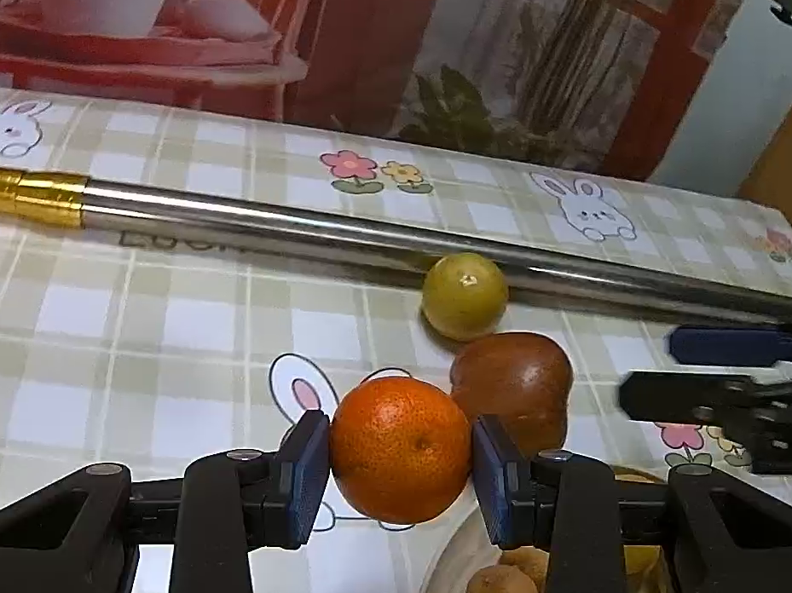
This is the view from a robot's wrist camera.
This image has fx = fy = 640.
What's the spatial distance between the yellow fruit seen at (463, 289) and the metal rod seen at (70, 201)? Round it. 9 in
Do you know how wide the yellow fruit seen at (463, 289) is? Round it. 2 in
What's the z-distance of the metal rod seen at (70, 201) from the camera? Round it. 12 in
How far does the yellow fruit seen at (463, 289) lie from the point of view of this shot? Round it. 13 in
